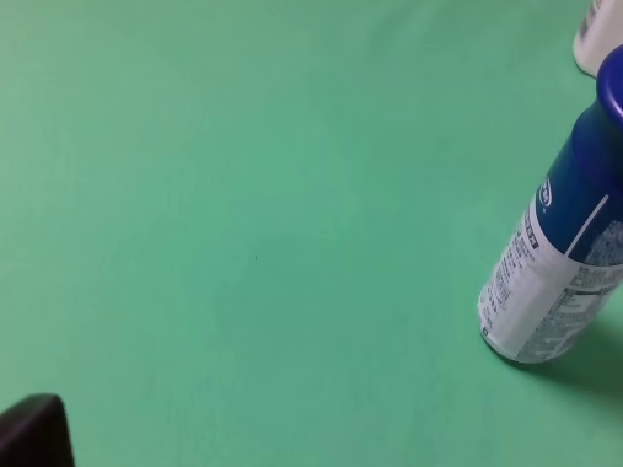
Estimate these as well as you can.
Q: Estimate how far from the lens the surface at [94, 96] is.
A: roughly 445 mm
Q: What distance is the surface at [462, 41] from the camera at?
A: roughly 490 mm
Q: please estimate depth for the surface at [274, 162]
A: roughly 428 mm
Q: The surface at [323, 84] further away than the surface at [419, 359]? Return a boolean.
A: true
Q: The surface at [296, 23] and the surface at [274, 162]: distance?
A: roughly 113 mm
Q: What's the z-distance of the surface at [59, 97] from the camera?
A: roughly 442 mm
Q: Determine whether the surface at [296, 23] is positioned at a distance of less than 800 mm from the camera. Return a boolean.
A: true
Q: What is the direct line distance between the surface at [419, 359] and the surface at [59, 97]?
A: roughly 256 mm
